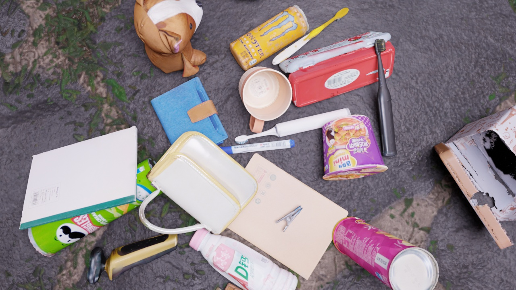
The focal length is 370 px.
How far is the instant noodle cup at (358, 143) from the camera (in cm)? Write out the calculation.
Opposite edges: (324, 167), (387, 167)
Actual span across the line of sight ≈ 11.3 cm
Span in pixels = 387 − 324 = 63 px
Distance from the camera = focal length × actual span / span in pixels = 370 × 11.3 / 63 = 66.4 cm
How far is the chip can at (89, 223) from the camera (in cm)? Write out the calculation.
Opposite edges: (29, 239), (154, 164)
Actual span across the line of sight ≈ 26.0 cm
Span in pixels = √((154 − 29)² + (239 − 164)²) = 146 px
Distance from the camera = focal length × actual span / span in pixels = 370 × 26.0 / 146 = 65.9 cm
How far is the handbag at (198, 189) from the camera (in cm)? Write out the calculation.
Opposite edges: (219, 147), (149, 229)
Actual span across the line of sight ≈ 18.2 cm
Span in pixels = √((219 − 149)² + (229 − 147)²) = 108 px
Distance from the camera = focal length × actual span / span in pixels = 370 × 18.2 / 108 = 62.4 cm
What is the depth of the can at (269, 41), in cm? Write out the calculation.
Opposite edges: (235, 59), (305, 15)
Actual span across the line of sight ≈ 15.6 cm
Span in pixels = √((305 − 235)² + (59 − 15)²) = 83 px
Distance from the camera = focal length × actual span / span in pixels = 370 × 15.6 / 83 = 69.5 cm
